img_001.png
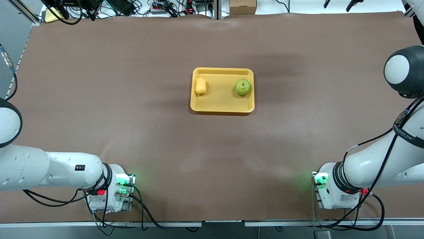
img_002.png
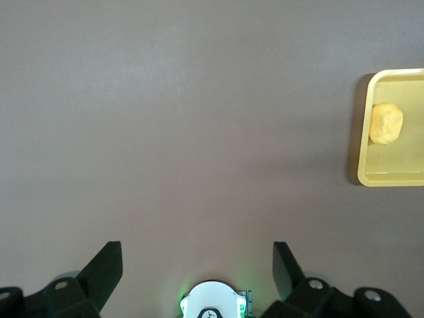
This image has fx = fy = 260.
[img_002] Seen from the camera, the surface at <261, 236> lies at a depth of 67.5 cm.
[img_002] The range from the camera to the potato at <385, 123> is 54.8 cm.
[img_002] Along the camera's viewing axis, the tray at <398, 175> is 61.4 cm out.
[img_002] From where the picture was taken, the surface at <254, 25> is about 54.9 cm away.
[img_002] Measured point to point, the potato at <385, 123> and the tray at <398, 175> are 15.3 cm apart.
